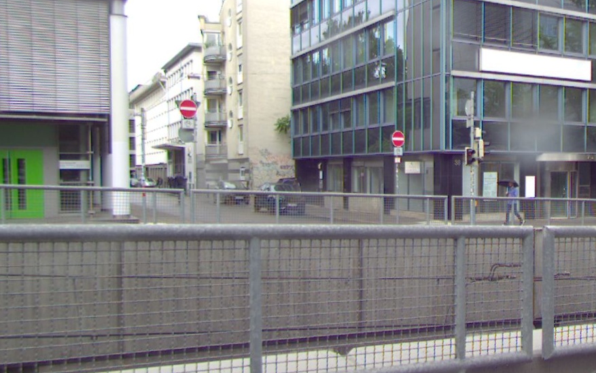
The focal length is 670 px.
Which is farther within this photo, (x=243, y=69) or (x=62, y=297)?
(x=243, y=69)

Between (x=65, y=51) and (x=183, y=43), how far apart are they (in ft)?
180

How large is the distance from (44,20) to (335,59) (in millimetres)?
17596

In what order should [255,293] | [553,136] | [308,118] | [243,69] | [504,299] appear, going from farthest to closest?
[243,69], [308,118], [553,136], [504,299], [255,293]

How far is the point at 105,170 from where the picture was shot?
25.9 m

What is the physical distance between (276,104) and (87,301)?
45.6 meters

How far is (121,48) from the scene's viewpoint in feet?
72.1

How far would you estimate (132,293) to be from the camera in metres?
10.5

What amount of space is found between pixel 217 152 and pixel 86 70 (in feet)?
126

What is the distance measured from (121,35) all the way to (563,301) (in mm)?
15496

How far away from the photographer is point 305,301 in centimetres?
1145

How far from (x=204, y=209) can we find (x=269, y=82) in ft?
146

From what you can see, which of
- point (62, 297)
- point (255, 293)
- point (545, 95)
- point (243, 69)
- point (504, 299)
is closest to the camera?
point (62, 297)

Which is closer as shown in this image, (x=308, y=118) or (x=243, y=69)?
(x=308, y=118)

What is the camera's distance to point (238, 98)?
57089 millimetres

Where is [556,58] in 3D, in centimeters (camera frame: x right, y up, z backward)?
(1158, 556, -2878)

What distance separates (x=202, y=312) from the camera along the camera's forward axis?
10857 millimetres

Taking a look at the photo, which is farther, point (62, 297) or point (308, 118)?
point (308, 118)

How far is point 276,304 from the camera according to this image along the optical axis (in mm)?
11268

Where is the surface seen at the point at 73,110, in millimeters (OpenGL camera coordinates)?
(-6793, 2249, -22152)

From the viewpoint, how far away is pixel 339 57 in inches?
1424

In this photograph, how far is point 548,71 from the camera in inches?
1124

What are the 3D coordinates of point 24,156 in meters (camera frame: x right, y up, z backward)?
(-8.45, 0.90, -22.75)
